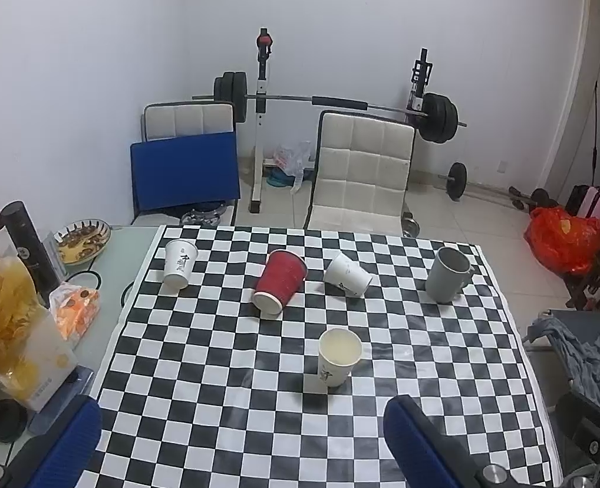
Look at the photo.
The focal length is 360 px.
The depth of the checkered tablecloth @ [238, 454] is 47.7 cm.
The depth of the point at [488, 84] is 232.9 cm.
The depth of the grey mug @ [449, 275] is 73.8 cm.
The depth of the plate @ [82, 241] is 80.4 cm.
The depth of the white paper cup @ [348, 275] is 74.2 cm.
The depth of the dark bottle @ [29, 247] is 54.3 cm.
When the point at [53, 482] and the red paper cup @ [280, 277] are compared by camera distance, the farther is the red paper cup @ [280, 277].
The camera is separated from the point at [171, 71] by 181.1 cm.
